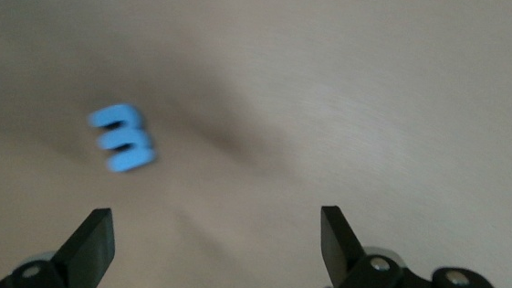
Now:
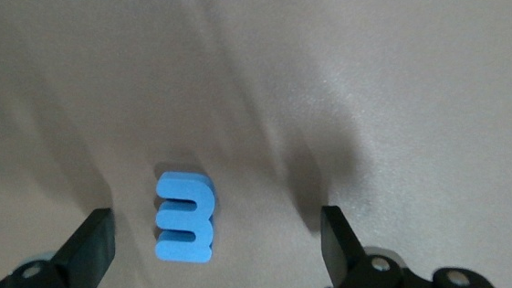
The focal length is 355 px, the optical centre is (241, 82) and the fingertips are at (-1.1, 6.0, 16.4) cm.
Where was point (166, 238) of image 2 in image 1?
[113, 153]
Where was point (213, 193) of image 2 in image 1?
[137, 111]
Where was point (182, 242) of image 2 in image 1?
[126, 152]
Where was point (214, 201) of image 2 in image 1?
[140, 115]
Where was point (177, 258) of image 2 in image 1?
[126, 165]
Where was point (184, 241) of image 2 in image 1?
[127, 151]
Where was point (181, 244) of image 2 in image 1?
[125, 154]
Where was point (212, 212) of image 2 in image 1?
[139, 122]
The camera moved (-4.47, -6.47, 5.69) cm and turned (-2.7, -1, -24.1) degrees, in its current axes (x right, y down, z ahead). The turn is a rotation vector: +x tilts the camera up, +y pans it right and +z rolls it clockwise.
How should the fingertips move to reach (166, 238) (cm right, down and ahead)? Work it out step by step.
In image 1: (113, 153)
Lens distortion: small
Corrected for the turn = (113, 153) rotated by (2.7, 1, 24.1) degrees = (106, 80)
Parallax in y = 80 - 238 = -158 px
Pixels from centre = 80 - 82 = -2 px
Depth = (focal length · move down - pixels from centre · move ahead) / parallax = (355 · (-6.47) - (-2) · 5.69) / (-158) = (-2296.85 - (-11.38)) / (-158) = -2285.47 / (-158) = 14.5 cm
Right of the camera = (x - centre x) · depth / focal length = (166 - 241) · 14.5 / 355 = -3.1 cm
Down from the camera = (y - centre y) · depth / focal length = (238 - 82) · 14.5 / 355 = 6.4 cm
Offset = (right, down, depth) - fingertips = (-3.1, 6.4, 14.5) - (-1.1, 6.0, 16.4) = (-2.0, 0.4, -1.9) cm
If I closed now, would that point be between the fingertips? maybe
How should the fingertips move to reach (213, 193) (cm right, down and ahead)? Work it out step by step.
In image 1: (137, 111)
Lens distortion: small
Corrected for the turn = (137, 111) rotated by (2.7, 1, 24.1) degrees = (144, 51)
Parallax in y = 51 - 193 = -142 px
Pixels from centre = 51 - 82 = -31 px
Depth = (focal length · move down - pixels from centre · move ahead) / parallax = (355 · (-6.47) - (-31) · 5.69) / (-142) = (-2296.85 - (-176.39)) / (-142) = -2120.46 / (-142) = 14.9 cm
Right of the camera = (x - centre x) · depth / focal length = (213 - 241) · 14.9 / 355 = -1.2 cm
Down from the camera = (y - centre y) · depth / focal length = (193 - 82) · 14.9 / 355 = 4.7 cm
Offset = (right, down, depth) - fingertips = (-1.2, 4.7, 14.9) - (-1.1, 6.0, 16.4) = (-0.1, -1.3, -1.5) cm
If I closed now, would that point be between the fingertips? maybe
